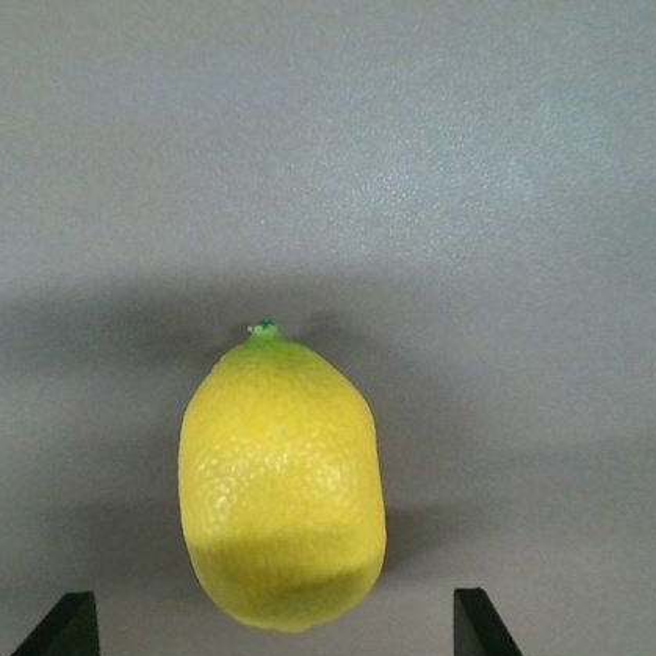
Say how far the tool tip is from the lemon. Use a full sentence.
From the end effector fingertips to the lemon it is 1.1 inches.
